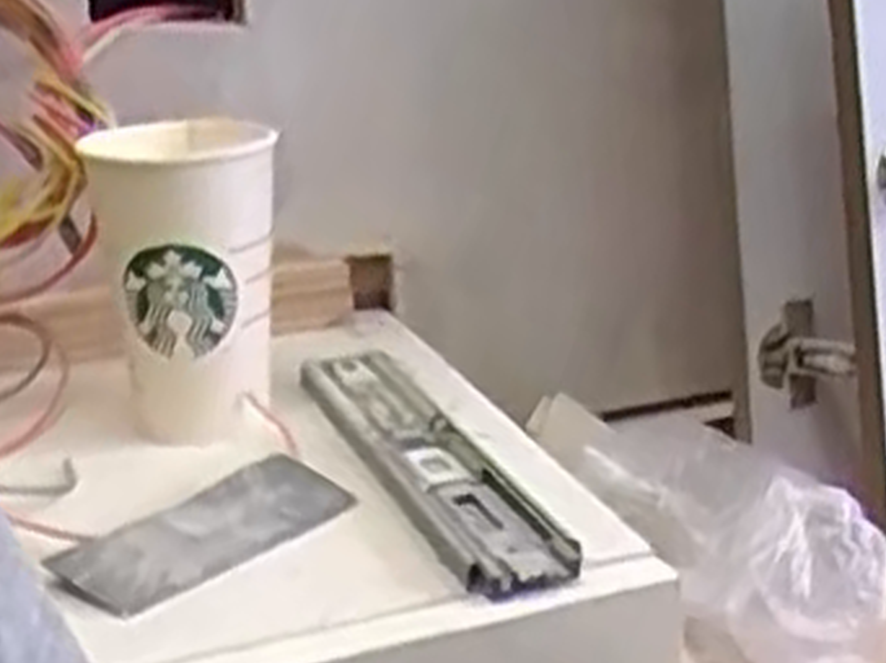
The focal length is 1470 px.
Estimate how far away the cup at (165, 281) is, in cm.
68.1
